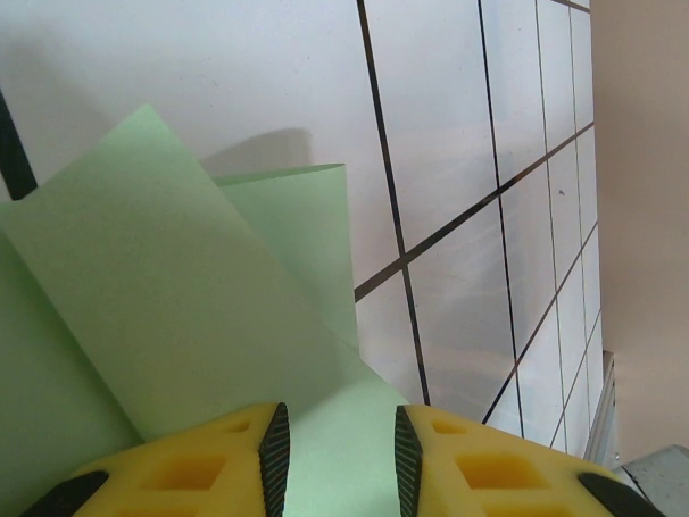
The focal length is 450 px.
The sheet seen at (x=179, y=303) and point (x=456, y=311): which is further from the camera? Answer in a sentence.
Of the sheet seen at (x=179, y=303) and point (x=456, y=311), the more distant from the viewpoint is point (x=456, y=311).

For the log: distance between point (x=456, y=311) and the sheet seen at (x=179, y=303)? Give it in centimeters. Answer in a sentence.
The direct distance between point (x=456, y=311) and the sheet seen at (x=179, y=303) works out to 13.2 cm.

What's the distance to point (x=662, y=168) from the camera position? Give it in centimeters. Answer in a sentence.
Along the camera's viewing axis, point (x=662, y=168) is 49.6 cm out.

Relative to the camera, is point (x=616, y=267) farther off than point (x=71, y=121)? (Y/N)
Y.

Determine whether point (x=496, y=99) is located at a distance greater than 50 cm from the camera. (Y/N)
N.

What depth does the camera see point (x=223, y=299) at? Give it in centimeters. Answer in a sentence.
Looking through the camera, point (x=223, y=299) is about 8.7 cm away.

